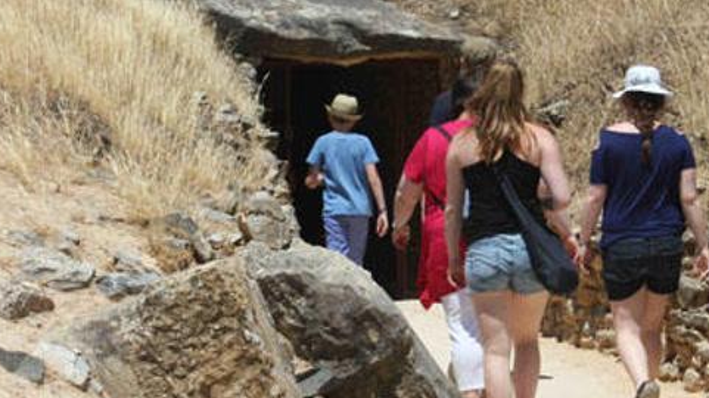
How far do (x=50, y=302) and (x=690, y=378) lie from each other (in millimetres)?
4925

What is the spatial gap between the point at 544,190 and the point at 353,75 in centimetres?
1211

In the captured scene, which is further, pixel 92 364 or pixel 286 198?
pixel 286 198

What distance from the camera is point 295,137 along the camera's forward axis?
19.7 metres

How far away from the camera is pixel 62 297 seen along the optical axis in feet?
21.7

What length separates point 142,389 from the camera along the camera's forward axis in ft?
18.6

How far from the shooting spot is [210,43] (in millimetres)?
13086

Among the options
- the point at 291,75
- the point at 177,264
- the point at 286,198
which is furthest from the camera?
the point at 291,75

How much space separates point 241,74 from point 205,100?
153 centimetres

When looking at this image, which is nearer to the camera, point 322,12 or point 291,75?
point 322,12

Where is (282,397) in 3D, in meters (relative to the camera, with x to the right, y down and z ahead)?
(-0.27, 0.75, 5.54)

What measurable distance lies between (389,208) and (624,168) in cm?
939

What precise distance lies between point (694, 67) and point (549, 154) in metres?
5.52

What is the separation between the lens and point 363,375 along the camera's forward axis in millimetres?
5892

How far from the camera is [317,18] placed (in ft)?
45.3

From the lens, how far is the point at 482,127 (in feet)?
21.4

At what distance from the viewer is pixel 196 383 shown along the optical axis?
5.63 metres

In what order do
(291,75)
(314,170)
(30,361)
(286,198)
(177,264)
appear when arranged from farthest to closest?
(291,75), (286,198), (314,170), (177,264), (30,361)

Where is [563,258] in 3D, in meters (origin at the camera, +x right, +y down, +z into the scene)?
(0.93, 0.26, 6.42)

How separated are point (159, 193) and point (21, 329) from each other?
2837 millimetres

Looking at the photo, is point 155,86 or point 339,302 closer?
point 339,302

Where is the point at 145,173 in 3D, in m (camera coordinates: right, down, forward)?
(-1.33, -0.16, 9.24)

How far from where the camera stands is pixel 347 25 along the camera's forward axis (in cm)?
1382
